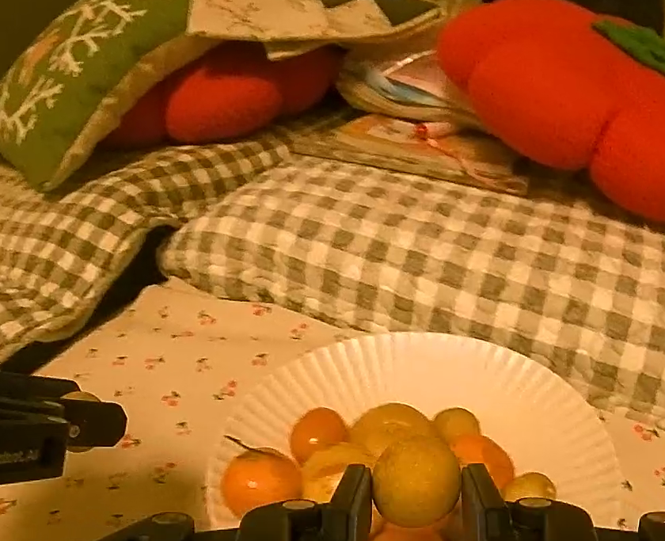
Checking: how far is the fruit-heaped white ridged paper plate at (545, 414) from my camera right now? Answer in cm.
26.8 cm, roughly.
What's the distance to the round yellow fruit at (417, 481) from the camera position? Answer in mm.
Maybe 119 mm.
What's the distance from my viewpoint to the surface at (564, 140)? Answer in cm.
About 36.9 cm.
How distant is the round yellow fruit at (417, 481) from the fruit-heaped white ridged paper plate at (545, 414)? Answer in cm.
roughly 17.4 cm
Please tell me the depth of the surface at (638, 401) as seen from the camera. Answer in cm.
29.6 cm or so.
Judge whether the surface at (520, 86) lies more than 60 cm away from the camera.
no
